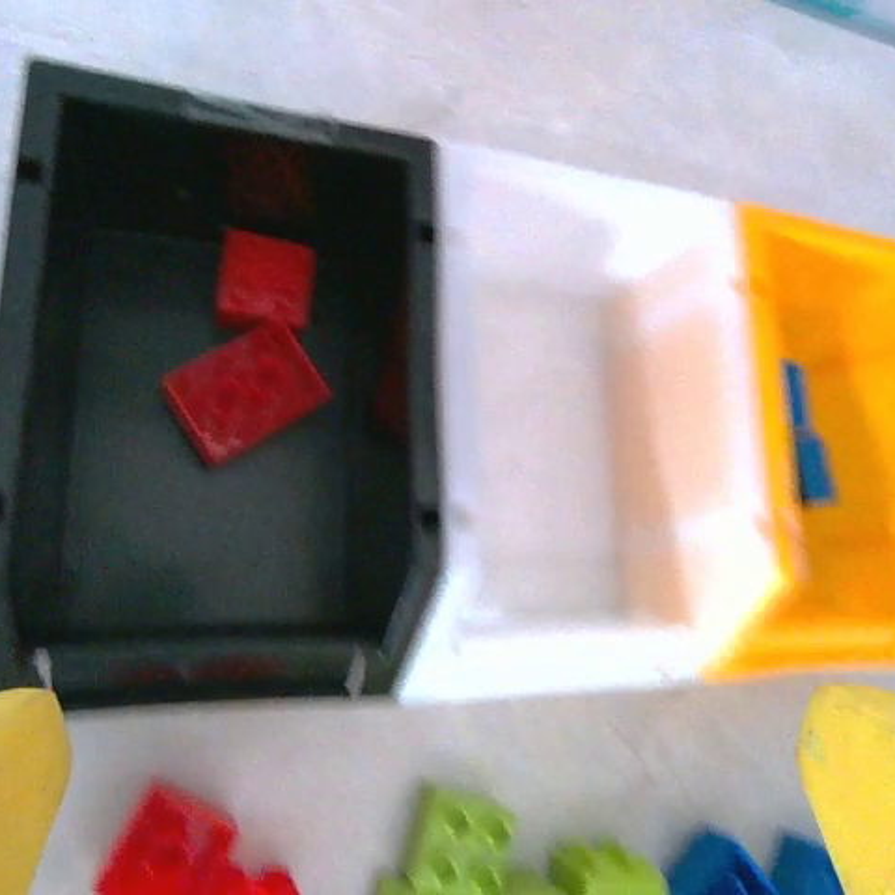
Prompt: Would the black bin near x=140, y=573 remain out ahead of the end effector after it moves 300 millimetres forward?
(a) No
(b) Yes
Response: a

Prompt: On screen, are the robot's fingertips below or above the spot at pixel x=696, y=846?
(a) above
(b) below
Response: a

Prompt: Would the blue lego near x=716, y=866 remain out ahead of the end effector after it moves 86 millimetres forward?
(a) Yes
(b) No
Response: a

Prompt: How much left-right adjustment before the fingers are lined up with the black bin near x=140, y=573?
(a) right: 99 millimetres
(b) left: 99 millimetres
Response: b

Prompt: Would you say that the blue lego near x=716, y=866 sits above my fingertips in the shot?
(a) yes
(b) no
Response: b

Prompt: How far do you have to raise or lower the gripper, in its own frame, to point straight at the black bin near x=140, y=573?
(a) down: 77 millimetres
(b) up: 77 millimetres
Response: a

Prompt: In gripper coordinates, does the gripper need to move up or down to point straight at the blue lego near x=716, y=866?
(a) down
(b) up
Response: a

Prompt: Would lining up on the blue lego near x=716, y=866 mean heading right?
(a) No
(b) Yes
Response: b

